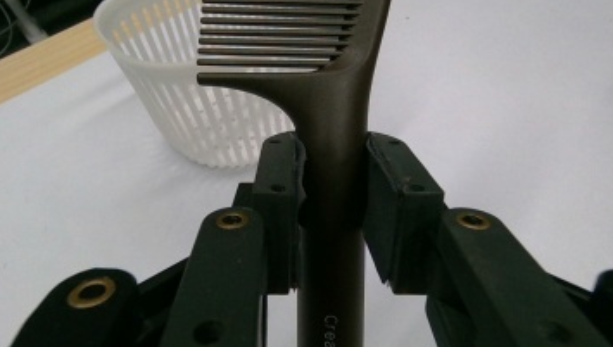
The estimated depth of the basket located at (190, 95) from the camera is 18 cm.
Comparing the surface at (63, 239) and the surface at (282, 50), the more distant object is the surface at (63, 239).
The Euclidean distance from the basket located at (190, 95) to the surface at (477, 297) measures 16 cm.
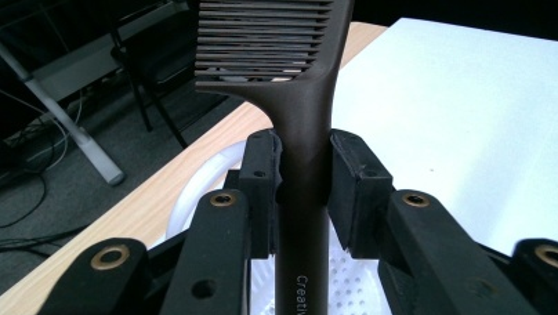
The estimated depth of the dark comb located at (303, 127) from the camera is 9 cm.
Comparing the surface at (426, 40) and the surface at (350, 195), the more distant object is the surface at (426, 40).
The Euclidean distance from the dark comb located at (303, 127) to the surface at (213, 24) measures 4 cm.
